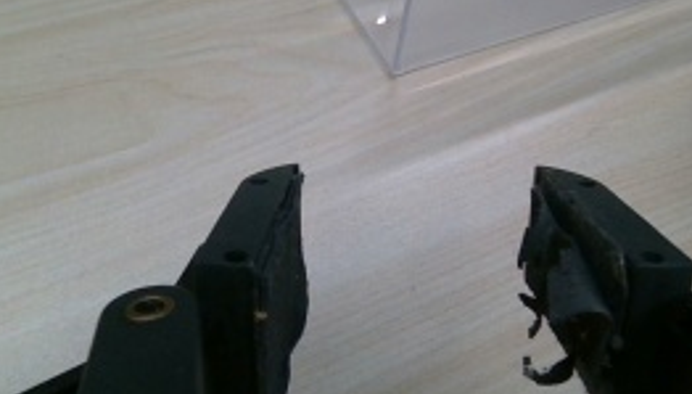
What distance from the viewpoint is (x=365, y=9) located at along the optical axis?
209 millimetres

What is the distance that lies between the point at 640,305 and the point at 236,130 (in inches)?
5.24

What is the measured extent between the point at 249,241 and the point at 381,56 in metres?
0.133

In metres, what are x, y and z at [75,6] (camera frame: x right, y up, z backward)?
(-0.094, 0.066, -0.201)

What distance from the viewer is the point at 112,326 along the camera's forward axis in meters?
0.069

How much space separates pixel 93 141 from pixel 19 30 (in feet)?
0.181

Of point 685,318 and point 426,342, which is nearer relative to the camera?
point 685,318

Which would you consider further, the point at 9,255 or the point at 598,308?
the point at 9,255

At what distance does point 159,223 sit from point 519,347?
0.337 ft

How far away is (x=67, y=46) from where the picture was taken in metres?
0.191

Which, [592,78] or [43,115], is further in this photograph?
[592,78]

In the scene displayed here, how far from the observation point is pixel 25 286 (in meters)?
0.149

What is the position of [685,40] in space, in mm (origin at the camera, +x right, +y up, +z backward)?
(133, 61, -217)

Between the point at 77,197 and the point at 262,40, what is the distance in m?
0.079

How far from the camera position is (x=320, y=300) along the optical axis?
15.3 cm

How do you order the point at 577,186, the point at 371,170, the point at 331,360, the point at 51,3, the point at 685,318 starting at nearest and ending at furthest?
the point at 685,318 < the point at 577,186 < the point at 331,360 < the point at 371,170 < the point at 51,3

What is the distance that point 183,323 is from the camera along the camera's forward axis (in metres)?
0.069

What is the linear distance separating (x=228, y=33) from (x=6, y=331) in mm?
114

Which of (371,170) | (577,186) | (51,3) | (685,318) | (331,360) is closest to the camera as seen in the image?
(685,318)

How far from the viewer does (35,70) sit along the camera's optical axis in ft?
0.607

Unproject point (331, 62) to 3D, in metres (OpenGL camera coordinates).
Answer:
(-0.005, 0.046, -0.197)

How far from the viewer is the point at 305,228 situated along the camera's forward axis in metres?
0.163

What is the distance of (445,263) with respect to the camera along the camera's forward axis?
0.528 ft
